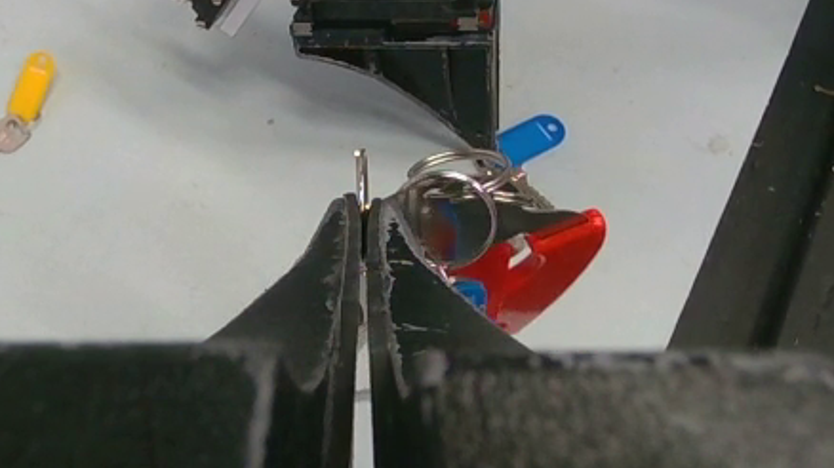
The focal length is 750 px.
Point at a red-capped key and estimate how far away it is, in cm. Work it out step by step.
Pixel: (524, 273)
Opposite edges: (488, 299), (606, 228)
Apparent span = √((606 - 488)² + (299 - 228)²) = 138 px
Physical span ≈ 3.4 cm
Distance from the camera = focal length × physical span / apparent span = 750 × 3.4 / 138 = 18.5 cm
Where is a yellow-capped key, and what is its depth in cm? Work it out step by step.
Pixel: (37, 75)
Opposite edges: (20, 118), (45, 54)
Apparent span = √((45 - 20)² + (118 - 54)²) = 69 px
Physical span ≈ 4.3 cm
Distance from the camera = focal length × physical span / apparent span = 750 × 4.3 / 69 = 46.7 cm
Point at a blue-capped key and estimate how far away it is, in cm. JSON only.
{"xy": [541, 132], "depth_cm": 42.0}
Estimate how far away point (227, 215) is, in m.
0.412
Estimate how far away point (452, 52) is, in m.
0.366
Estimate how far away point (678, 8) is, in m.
0.473
